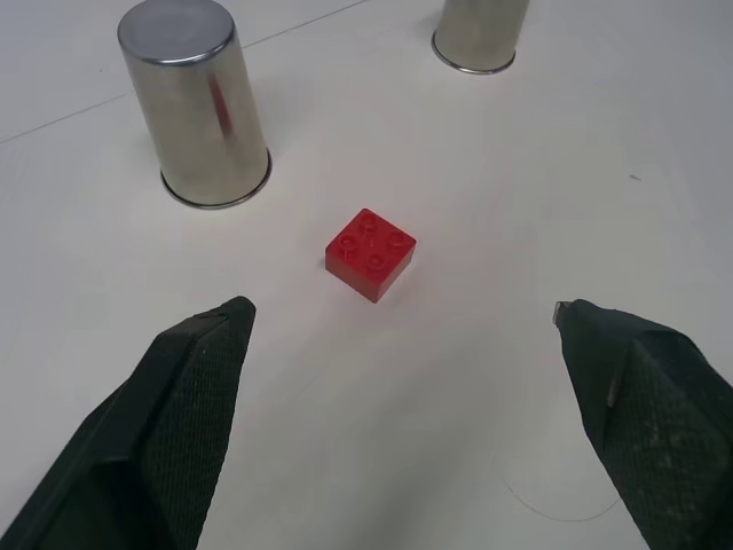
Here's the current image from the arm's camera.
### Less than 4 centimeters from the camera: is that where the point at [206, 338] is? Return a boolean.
false

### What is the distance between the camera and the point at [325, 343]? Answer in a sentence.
Measured from the camera, the point at [325, 343] is 20.7 centimeters away.

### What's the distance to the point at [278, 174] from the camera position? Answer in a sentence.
The point at [278, 174] has a depth from the camera of 25.5 centimeters.

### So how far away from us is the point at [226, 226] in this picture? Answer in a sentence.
The distance from the camera to the point at [226, 226] comes out to 23.7 centimeters.

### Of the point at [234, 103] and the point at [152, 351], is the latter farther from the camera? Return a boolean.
false

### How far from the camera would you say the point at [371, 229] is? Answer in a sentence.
The scene depth at the point at [371, 229] is 21.6 centimeters.

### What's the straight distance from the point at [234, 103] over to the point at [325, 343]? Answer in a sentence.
As the crow flies, the point at [234, 103] to the point at [325, 343] is 11.9 centimeters.

